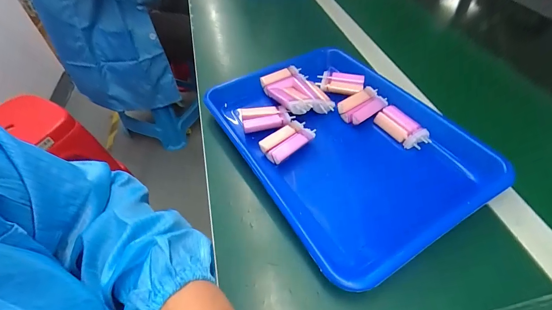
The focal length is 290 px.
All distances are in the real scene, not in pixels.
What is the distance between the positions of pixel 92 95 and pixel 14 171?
4.058 feet

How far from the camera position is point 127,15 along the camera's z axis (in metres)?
1.017

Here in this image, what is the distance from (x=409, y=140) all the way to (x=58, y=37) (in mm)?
1308

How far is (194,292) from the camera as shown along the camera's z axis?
231 mm

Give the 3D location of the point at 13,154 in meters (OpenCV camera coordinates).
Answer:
(-0.207, 0.000, 0.229)

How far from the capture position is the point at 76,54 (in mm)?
1154

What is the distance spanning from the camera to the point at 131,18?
102.9 cm

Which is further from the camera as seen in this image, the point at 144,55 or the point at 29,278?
the point at 144,55

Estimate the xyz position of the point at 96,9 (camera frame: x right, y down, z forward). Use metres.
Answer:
(-0.633, -0.514, 1.026)

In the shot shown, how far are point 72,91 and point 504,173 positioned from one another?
244.5 cm

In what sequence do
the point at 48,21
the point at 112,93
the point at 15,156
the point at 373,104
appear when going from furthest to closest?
the point at 112,93 → the point at 48,21 → the point at 373,104 → the point at 15,156

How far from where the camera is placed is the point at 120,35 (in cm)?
108.7

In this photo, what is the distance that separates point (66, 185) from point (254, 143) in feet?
0.664

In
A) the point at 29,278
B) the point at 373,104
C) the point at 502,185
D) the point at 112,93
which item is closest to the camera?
the point at 29,278

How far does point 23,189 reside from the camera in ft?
0.752

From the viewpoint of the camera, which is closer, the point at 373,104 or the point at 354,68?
the point at 373,104

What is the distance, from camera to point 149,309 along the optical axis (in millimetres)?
220

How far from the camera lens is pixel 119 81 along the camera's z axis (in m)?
1.214

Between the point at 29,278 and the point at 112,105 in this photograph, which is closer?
the point at 29,278

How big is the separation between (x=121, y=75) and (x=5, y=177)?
1.117 m

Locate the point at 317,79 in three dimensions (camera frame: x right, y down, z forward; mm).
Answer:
(66, -119, 456)

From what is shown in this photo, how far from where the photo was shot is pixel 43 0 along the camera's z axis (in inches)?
38.94

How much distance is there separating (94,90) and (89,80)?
45mm
